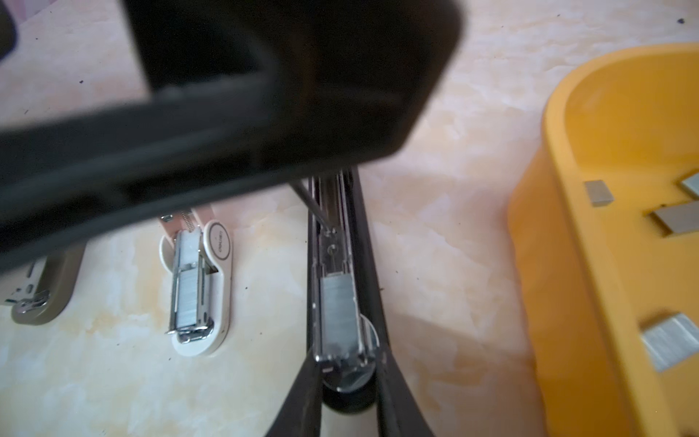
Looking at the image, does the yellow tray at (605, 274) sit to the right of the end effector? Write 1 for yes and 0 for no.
1
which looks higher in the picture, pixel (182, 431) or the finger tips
the finger tips
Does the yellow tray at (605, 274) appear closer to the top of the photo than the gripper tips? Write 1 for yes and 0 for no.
1
